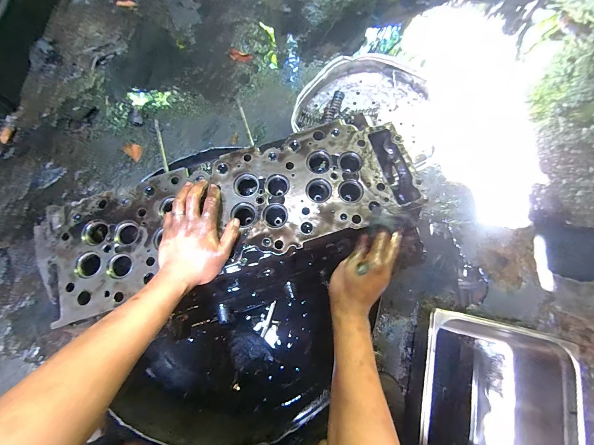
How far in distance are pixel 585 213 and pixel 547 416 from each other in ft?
1.81

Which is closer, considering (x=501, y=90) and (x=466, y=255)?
(x=466, y=255)

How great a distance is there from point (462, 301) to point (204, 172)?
2.175 feet

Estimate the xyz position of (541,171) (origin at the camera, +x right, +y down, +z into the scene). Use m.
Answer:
(0.676, -0.141, 0.757)

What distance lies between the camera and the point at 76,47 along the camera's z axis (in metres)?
0.91

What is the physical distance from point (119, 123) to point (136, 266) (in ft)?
2.04

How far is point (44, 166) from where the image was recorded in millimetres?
809

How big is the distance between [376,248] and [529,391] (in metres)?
0.51

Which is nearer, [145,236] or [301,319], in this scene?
[145,236]

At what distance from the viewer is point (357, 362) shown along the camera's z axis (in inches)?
13.19

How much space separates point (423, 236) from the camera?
28.59 inches

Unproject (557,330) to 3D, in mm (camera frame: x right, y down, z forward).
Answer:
(626, 261, 657)

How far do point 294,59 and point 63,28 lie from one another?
796mm

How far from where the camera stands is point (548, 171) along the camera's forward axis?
2.556 feet

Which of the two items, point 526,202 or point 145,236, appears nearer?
point 145,236

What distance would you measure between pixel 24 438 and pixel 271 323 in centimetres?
47.8

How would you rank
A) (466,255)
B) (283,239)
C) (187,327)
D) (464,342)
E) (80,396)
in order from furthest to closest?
1. (466,255)
2. (464,342)
3. (187,327)
4. (283,239)
5. (80,396)

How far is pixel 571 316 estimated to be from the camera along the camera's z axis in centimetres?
66.9

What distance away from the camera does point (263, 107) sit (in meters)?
0.85

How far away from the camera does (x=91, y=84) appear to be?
87.8 cm

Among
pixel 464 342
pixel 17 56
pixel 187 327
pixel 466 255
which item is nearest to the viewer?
pixel 187 327

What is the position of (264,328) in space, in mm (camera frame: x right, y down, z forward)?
(-77, 249, 641)

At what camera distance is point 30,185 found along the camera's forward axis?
79.0cm
